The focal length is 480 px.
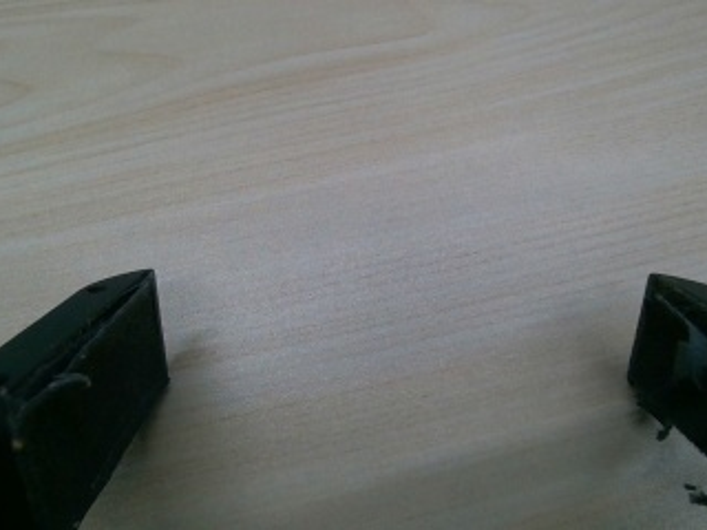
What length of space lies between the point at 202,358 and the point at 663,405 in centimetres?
9.0

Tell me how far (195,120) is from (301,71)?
0.109 ft

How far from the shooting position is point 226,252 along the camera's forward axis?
11.6cm

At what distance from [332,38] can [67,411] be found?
122mm

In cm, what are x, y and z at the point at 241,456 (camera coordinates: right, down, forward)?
(-2.3, 3.9, 9.9)

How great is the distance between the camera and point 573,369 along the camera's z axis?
0.334 feet

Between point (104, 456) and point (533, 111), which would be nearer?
point (104, 456)

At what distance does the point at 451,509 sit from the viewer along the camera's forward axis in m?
0.093

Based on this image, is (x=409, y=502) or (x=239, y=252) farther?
(x=239, y=252)

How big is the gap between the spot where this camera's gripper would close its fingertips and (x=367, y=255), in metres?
0.012

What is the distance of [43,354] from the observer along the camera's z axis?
0.207 feet

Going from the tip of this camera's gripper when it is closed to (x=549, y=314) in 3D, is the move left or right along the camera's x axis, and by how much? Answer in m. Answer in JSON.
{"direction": "right", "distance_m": 0.034}

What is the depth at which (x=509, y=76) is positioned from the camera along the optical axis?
5.28 inches

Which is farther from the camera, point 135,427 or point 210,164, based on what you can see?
point 210,164

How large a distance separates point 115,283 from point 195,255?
0.035 meters

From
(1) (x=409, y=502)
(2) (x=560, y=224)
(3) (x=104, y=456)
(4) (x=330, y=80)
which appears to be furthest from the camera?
(4) (x=330, y=80)

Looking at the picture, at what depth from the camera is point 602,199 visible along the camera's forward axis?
0.117 metres

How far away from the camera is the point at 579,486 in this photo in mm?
94

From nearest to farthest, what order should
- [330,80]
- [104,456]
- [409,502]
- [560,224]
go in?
1. [104,456]
2. [409,502]
3. [560,224]
4. [330,80]

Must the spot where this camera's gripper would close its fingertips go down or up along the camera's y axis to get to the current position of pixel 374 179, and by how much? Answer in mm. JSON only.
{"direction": "up", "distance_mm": 29}

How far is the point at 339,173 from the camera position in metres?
0.123

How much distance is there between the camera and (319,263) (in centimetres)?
11.4

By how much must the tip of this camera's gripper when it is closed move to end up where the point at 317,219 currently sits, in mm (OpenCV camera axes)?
(-19, -19, 5)

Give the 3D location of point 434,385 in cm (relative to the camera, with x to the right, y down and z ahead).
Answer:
(1.7, 2.6, 10.2)

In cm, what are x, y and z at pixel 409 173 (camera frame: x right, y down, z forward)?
(1.4, -2.3, 12.2)

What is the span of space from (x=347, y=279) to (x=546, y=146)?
0.063m

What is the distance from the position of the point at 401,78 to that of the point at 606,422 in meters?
0.101
